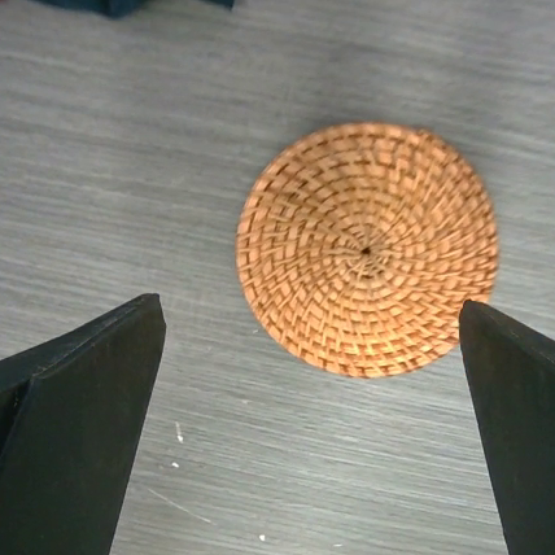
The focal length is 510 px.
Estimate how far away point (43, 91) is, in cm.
20.5
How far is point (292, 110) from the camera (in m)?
0.20
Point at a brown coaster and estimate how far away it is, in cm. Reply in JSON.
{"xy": [367, 230], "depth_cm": 20.4}
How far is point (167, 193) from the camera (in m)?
0.21
